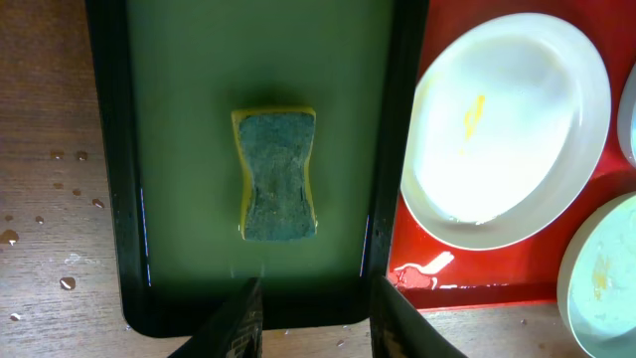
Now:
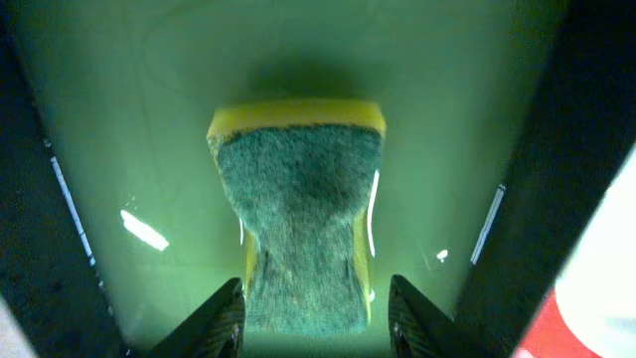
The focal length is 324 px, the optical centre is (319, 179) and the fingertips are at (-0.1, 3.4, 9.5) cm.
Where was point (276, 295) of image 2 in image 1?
[263, 213]
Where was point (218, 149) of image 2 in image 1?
[238, 123]
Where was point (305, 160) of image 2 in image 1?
[280, 128]
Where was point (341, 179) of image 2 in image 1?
[297, 138]
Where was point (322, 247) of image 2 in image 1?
[289, 177]
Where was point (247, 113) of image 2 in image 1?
[250, 110]
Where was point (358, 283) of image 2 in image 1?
[308, 205]
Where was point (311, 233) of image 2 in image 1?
[284, 167]
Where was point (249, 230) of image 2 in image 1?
[250, 171]
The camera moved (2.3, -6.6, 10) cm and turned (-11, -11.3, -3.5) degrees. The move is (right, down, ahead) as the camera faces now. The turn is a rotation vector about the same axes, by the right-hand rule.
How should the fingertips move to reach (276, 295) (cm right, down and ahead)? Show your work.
Same point in image 1: (263, 213)
Lens distortion: small
With the camera's turn undone = (263, 213) rotated by (11, 11.3, 3.5) degrees = (328, 149)
Disparity in y = 149 - 295 = -146 px
Pixels from centre = 149 - 179 = -30 px
Depth = (focal length × move down - pixels from centre × move ahead) / disparity = (324 × (-6.6) - (-30) × 10) / (-146) = (-2138.4 - (-300)) / (-146) = -1838.4 / (-146) = 12.6 cm
Right of the camera = (x - centre x) × depth / focal length = (276 - 319) × 12.6 / 324 = -1.7 cm
Down from the camera = (y - centre y) × depth / focal length = (295 - 179) × 12.6 / 324 = 4.5 cm
From the fingertips = (right, down, depth) - fingertips = (-1.7, 4.5, 12.6) - (-0.1, 3.4, 9.5) = (-1.6, 1.1, 3.1) cm
Is that point where the fingertips would close? no
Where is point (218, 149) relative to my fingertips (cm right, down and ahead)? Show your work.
Same point in image 1: (238, 123)
Lens distortion: small
With the camera's turn undone = (238, 123) rotated by (11, 11.3, 3.5) degrees = (307, 55)
Disparity in y = 55 - 149 = -94 px
Pixels from centre = 55 - 179 = -124 px
Depth = (focal length × move down - pixels from centre × move ahead) / disparity = (324 × (-6.6) - (-124) × 10) / (-94) = (-2138.4 - (-1240)) / (-94) = -898.4 / (-94) = 9.6 cm
Right of the camera = (x - centre x) × depth / focal length = (218 - 319) × 9.6 / 324 = -3.0 cm
Down from the camera = (y - centre y) × depth / focal length = (149 - 179) × 9.6 / 324 = -0.9 cm
From the fingertips = (right, down, depth) - fingertips = (-3.0, -0.9, 9.6) - (-0.1, 3.4, 9.5) = (-2.9, -4.3, 0.1) cm
Is that point where the fingertips would close? no
